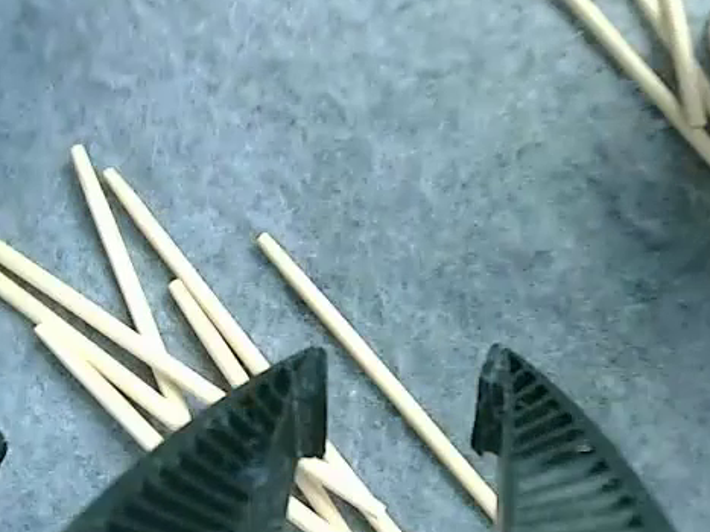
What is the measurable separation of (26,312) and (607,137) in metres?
0.192

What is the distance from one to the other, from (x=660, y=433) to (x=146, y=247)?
0.554 ft

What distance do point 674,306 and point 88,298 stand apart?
183 millimetres

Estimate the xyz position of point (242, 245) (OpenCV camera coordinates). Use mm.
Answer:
(-36, -7, 219)

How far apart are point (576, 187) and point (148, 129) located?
14.1 centimetres

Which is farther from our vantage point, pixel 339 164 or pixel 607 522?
pixel 339 164

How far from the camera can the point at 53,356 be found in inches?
8.34

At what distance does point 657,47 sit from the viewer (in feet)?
0.752

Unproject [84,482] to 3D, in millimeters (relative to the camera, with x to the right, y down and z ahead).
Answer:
(-80, 64, 208)

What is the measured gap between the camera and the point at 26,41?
228 millimetres

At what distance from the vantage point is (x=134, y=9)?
0.754 ft

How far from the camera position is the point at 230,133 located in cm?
22.4

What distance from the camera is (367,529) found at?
0.208 m

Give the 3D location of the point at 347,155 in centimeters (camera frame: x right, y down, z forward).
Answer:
(-0.2, -3.6, 22.3)

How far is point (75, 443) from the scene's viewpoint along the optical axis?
209mm

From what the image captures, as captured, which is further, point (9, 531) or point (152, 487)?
point (9, 531)

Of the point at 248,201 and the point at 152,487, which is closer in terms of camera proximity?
the point at 152,487

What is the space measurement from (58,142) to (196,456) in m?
0.160

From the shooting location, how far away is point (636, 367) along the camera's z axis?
21.2 cm

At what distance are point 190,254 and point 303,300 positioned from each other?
39 millimetres

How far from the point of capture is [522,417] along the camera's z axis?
0.359 ft
